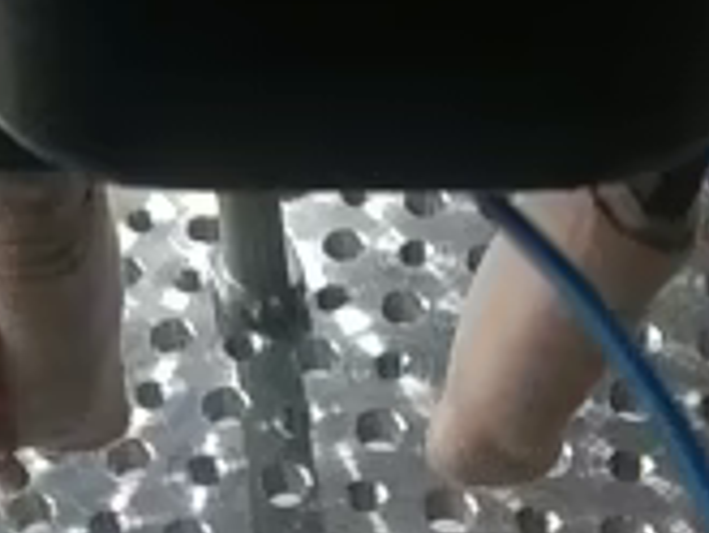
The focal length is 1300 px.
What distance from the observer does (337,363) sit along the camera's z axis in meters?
0.241

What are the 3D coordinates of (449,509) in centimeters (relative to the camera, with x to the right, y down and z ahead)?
(1.6, 4.1, 22.1)

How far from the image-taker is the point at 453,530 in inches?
8.57

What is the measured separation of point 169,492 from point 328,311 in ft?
0.159

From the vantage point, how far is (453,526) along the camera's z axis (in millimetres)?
218

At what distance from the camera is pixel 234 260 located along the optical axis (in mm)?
243

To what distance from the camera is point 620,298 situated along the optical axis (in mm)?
135

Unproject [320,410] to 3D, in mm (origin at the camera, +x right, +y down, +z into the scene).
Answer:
(-6, 26, 235)

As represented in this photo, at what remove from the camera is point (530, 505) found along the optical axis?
22.1 centimetres

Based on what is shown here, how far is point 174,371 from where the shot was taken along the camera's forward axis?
24.1 cm

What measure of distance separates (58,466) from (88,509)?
11mm

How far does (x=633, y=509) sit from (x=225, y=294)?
0.277 ft

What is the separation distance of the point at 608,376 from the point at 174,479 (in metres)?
0.079

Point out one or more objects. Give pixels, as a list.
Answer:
- blue cable (676, 423)

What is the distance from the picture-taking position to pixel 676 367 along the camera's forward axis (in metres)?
0.239
